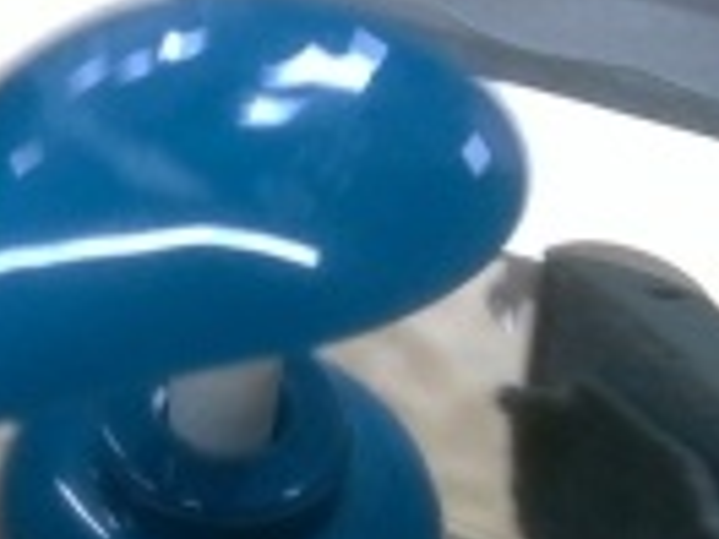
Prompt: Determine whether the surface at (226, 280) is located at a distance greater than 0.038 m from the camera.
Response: yes

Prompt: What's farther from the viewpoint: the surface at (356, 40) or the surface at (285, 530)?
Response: surface at (285, 530)

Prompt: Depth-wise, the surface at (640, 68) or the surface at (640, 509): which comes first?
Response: surface at (640, 509)

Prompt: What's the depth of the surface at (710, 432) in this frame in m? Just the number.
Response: 0.083

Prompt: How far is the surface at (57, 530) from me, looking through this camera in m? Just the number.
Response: 0.090

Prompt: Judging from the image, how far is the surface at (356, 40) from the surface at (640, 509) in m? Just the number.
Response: 0.043

